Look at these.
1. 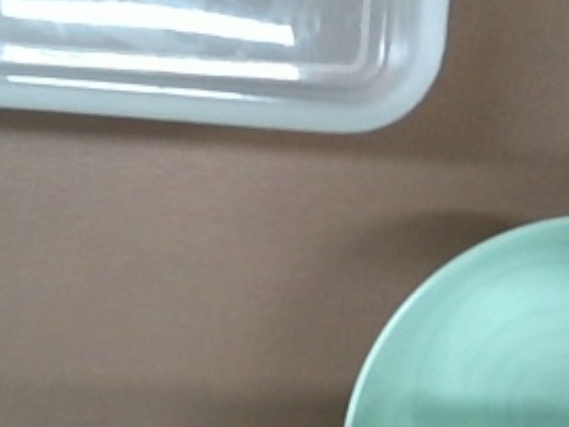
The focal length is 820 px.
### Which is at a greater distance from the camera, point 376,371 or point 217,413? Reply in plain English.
As for point 376,371 and point 217,413, the farther away is point 217,413.

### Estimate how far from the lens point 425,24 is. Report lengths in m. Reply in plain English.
From the lens, point 425,24 is about 0.215 m away.

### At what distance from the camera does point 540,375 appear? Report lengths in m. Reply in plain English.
The z-distance from the camera to point 540,375 is 0.222 m.

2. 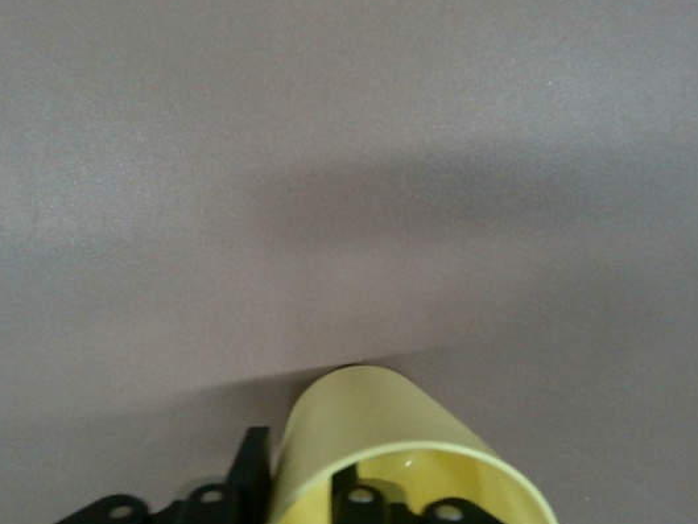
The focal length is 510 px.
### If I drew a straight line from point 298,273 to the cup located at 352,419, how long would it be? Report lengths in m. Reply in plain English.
The real-world distance between point 298,273 and the cup located at 352,419 is approximately 0.066 m.

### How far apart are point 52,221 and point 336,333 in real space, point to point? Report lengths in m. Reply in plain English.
The real-world distance between point 52,221 and point 336,333 is approximately 0.108 m.

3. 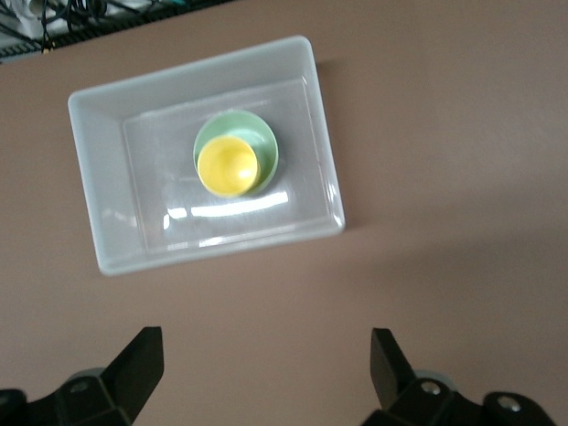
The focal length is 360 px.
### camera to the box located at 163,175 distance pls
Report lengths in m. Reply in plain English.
Along the camera's viewing axis, the box located at 163,175 is 0.548 m out.

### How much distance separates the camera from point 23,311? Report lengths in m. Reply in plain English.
Point 23,311 sits 0.577 m from the camera.

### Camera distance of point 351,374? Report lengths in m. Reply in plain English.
The camera sees point 351,374 at a depth of 0.519 m.

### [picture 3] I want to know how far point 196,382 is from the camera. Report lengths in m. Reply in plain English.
Point 196,382 lies at roughly 0.546 m from the camera.

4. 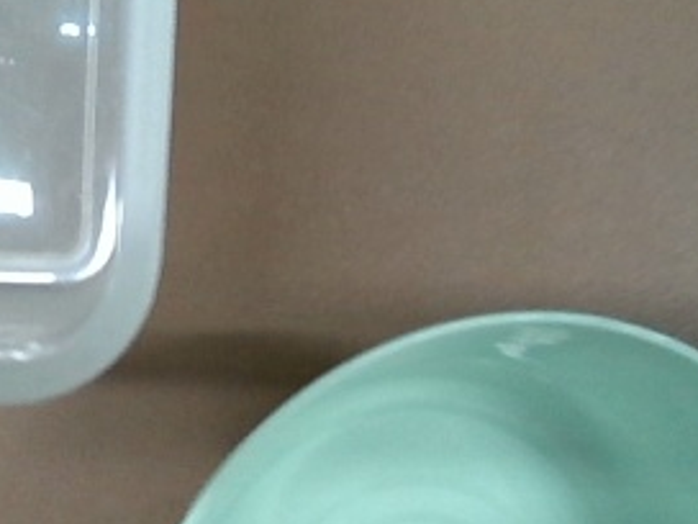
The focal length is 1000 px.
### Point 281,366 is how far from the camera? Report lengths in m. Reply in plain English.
The z-distance from the camera to point 281,366 is 0.196 m.

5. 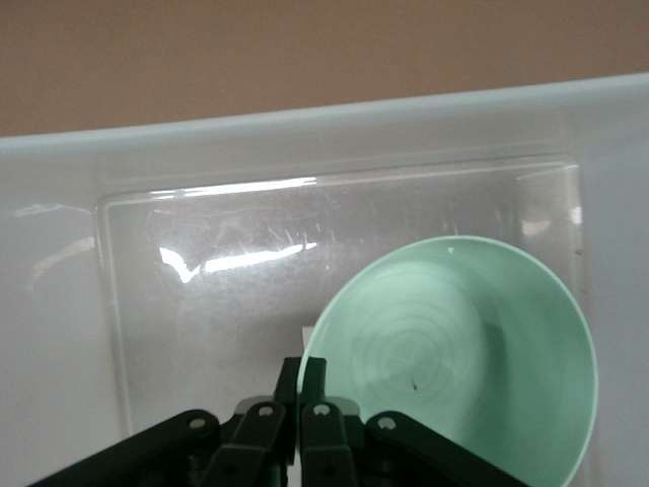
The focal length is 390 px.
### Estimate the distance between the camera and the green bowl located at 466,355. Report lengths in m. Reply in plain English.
The photo places the green bowl located at 466,355 at a depth of 0.192 m.

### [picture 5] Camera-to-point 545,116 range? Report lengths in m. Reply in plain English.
Relative to the camera, point 545,116 sits at a depth of 0.161 m.

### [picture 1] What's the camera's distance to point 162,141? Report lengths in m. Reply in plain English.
The photo places point 162,141 at a depth of 0.230 m.

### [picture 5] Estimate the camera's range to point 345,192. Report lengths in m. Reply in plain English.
Point 345,192 has a depth from the camera of 0.239 m.

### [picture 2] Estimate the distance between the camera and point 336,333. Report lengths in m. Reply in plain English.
The distance between the lens and point 336,333 is 0.192 m.

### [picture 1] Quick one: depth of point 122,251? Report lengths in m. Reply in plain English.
The distance between the camera and point 122,251 comes out to 0.235 m.

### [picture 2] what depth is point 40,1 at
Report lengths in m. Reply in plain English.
Point 40,1 lies at roughly 0.165 m from the camera.

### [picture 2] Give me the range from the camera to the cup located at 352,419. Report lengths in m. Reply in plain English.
The camera depth at the cup located at 352,419 is 0.138 m.

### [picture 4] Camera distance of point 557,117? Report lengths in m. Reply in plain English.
The camera is separated from point 557,117 by 0.206 m.

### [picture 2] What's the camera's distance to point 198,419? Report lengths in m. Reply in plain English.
The camera is separated from point 198,419 by 0.190 m.

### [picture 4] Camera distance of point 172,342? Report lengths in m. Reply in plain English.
The camera depth at point 172,342 is 0.192 m.

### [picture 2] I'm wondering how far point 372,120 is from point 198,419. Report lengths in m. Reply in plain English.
Measured point to point, point 198,419 and point 372,120 are 0.128 m apart.

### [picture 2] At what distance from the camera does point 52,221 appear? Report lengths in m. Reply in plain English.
The range from the camera to point 52,221 is 0.174 m.

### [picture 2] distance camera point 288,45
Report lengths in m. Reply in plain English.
The camera sees point 288,45 at a depth of 0.176 m.

